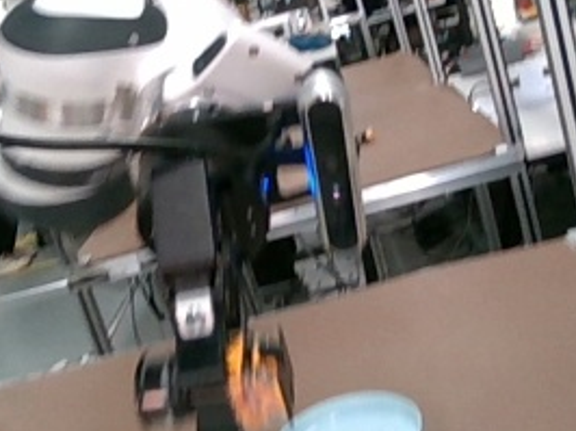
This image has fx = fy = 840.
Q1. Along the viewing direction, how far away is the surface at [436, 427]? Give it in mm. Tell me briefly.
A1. Estimated at 999 mm.

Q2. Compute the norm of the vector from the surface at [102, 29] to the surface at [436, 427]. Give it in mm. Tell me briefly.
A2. roughly 690 mm

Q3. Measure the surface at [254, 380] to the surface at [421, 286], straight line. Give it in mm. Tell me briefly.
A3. Approximately 934 mm.

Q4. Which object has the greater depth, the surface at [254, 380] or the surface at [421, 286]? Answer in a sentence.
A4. That's the surface at [421, 286].

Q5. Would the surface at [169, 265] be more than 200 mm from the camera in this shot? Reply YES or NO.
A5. YES

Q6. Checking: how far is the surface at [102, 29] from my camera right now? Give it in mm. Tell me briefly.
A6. Approximately 480 mm.

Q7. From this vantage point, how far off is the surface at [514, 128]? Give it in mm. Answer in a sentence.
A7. It's 2077 mm away.

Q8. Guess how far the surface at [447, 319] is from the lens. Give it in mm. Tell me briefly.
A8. Depth: 1254 mm.

